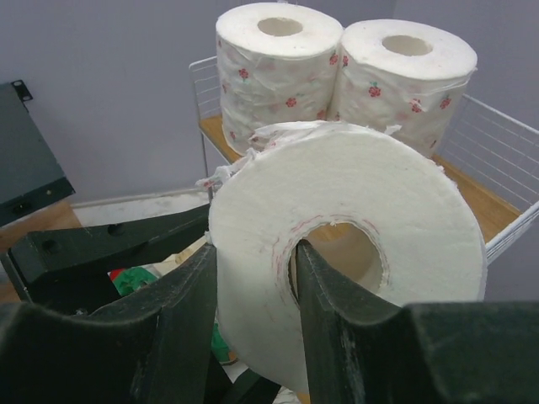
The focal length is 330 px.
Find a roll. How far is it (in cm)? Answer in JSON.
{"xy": [278, 56], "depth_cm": 25.1}
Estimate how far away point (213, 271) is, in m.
0.13
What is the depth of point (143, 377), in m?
0.06
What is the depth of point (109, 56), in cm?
61.8
